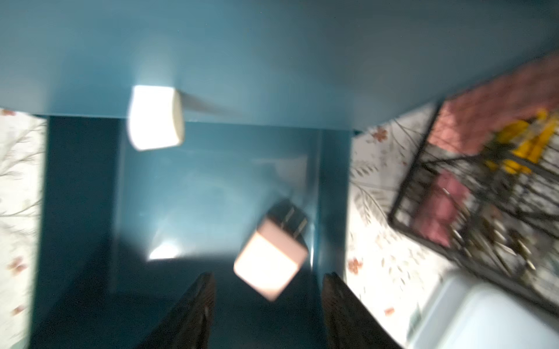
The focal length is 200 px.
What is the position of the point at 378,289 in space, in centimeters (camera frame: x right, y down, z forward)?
(9.3, 9.7, 17.2)

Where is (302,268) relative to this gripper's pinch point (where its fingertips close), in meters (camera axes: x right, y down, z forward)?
(0.026, 0.028, 0.076)

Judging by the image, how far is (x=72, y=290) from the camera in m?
0.139

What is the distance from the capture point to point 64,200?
0.425 ft

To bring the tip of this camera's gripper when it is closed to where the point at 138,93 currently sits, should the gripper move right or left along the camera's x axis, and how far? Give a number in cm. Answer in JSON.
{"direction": "left", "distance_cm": 4.3}

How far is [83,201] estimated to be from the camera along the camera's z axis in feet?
0.467

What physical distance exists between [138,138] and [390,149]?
0.189 metres

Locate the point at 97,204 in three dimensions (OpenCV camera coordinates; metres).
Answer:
(-0.138, 0.024, 0.155)

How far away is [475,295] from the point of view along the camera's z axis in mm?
149

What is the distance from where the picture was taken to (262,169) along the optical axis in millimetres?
174

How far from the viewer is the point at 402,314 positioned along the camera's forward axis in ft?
0.559

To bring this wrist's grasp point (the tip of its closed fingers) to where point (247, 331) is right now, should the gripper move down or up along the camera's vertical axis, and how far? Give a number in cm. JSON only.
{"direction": "down", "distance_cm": 6.7}

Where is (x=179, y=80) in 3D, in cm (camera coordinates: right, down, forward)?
(-2.9, -2.7, 6.1)

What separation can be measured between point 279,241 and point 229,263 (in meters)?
0.059

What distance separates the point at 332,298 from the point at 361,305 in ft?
0.040

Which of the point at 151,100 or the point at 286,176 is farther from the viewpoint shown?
the point at 286,176

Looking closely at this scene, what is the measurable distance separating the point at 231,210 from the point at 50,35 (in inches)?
5.58

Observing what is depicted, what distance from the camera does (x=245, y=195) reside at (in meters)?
0.173

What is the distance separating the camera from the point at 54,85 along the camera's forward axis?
6.8 cm

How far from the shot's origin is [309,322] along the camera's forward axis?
0.549 ft

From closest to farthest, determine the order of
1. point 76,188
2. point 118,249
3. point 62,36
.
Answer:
point 62,36 < point 76,188 < point 118,249

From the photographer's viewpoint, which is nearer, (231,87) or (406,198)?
(231,87)

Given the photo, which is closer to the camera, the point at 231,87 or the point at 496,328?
the point at 231,87

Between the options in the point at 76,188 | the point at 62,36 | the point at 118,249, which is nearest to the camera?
the point at 62,36

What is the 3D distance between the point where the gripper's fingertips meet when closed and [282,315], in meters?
0.099

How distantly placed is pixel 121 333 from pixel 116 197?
0.097 meters

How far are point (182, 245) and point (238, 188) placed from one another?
0.219 ft
